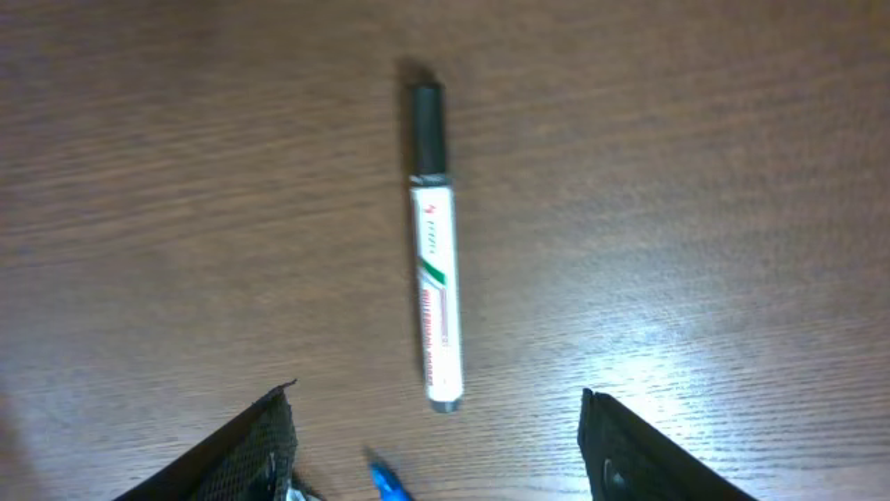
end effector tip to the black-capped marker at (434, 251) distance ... 3.6 inches
